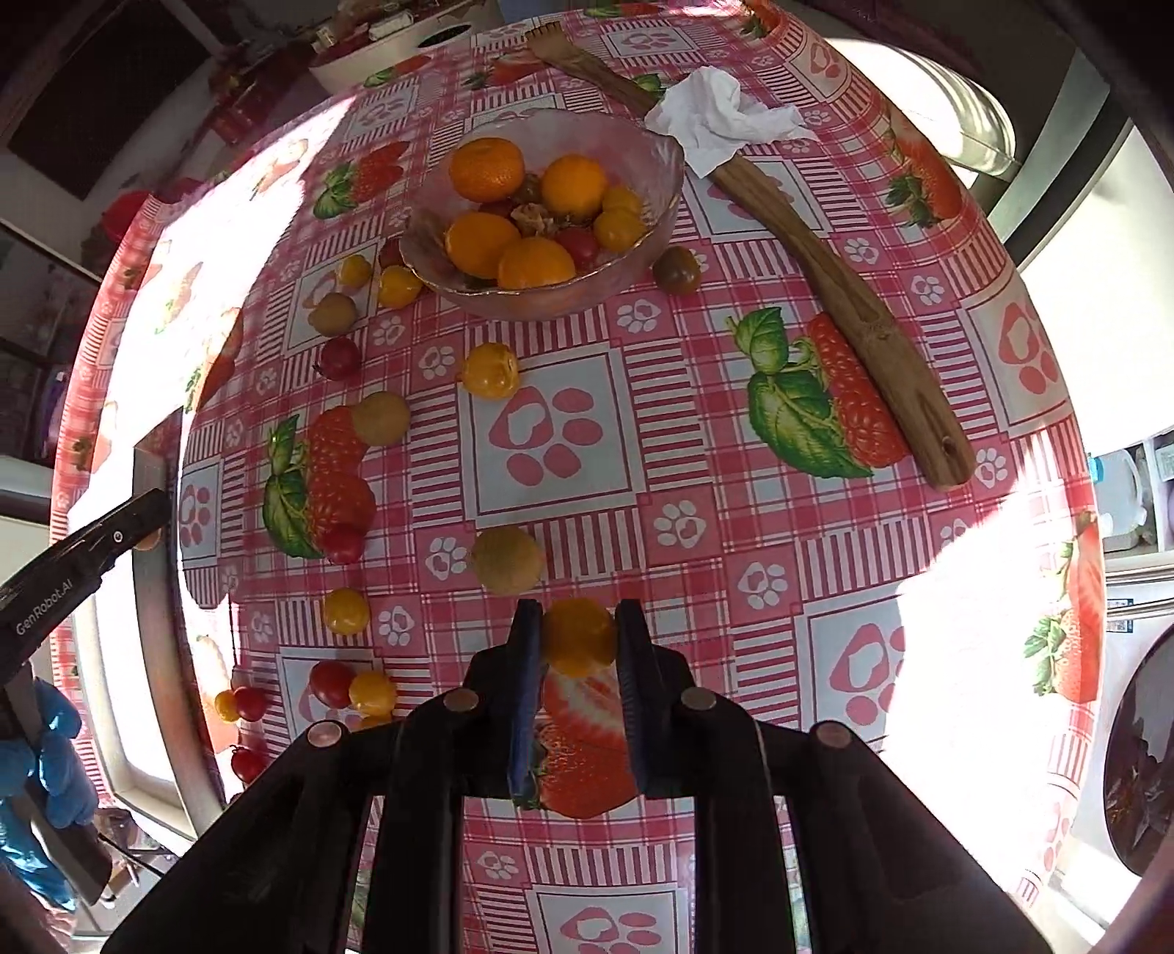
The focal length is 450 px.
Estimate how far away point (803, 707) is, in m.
0.15
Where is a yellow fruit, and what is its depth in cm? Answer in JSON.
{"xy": [507, 558], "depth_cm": 16.2}
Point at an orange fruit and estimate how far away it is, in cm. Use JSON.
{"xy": [486, 170], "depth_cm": 16.7}
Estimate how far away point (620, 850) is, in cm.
15.2
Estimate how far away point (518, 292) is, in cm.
14.5
